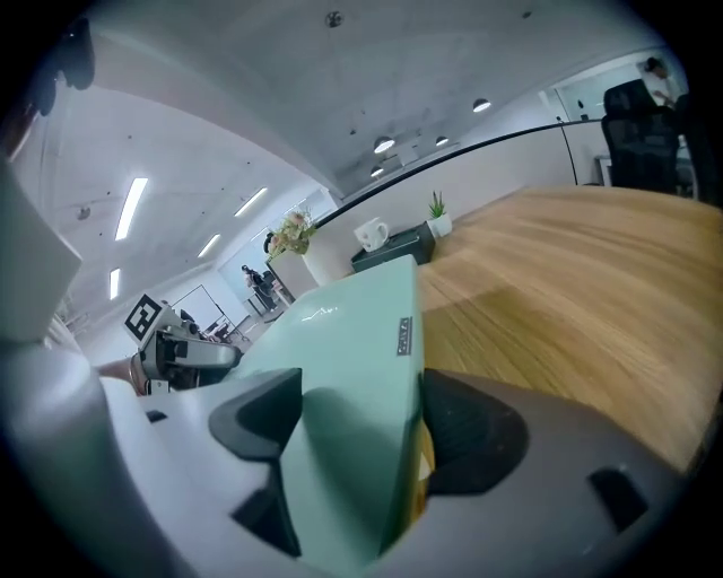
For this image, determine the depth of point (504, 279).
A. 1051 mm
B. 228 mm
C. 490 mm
B. 228 mm
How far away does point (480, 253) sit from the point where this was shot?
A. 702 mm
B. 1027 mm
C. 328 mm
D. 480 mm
C. 328 mm
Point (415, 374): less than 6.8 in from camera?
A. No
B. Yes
B. Yes
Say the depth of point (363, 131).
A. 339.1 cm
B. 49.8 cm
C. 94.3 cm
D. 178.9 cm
A. 339.1 cm
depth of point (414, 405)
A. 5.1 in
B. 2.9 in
B. 2.9 in
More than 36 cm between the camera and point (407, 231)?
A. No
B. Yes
B. Yes
